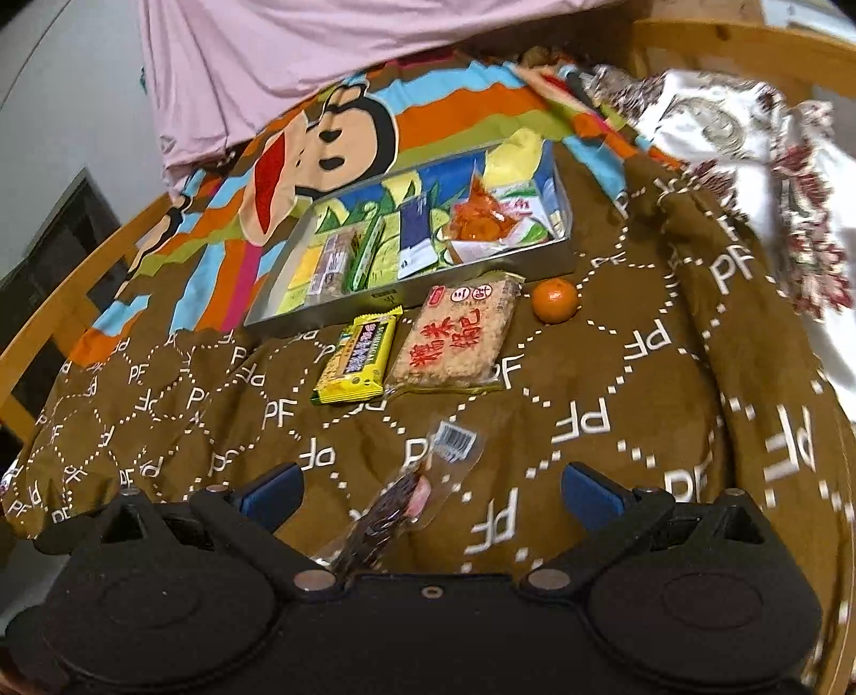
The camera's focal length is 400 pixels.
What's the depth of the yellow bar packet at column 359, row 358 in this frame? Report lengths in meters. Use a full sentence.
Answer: Along the camera's viewing axis, the yellow bar packet at column 359, row 358 is 0.306 m out.
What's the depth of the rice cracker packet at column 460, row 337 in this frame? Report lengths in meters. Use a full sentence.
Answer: Along the camera's viewing axis, the rice cracker packet at column 460, row 337 is 0.273 m out.
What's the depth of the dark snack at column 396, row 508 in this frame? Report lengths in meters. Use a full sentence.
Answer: Along the camera's viewing axis, the dark snack at column 396, row 508 is 0.213 m out.
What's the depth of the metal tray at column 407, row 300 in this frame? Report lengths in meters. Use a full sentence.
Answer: Along the camera's viewing axis, the metal tray at column 407, row 300 is 0.354 m out.
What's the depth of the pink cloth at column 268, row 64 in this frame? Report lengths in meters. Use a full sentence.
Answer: Along the camera's viewing axis, the pink cloth at column 268, row 64 is 0.677 m out.
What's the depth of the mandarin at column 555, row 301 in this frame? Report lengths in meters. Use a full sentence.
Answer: Along the camera's viewing axis, the mandarin at column 555, row 301 is 0.264 m out.
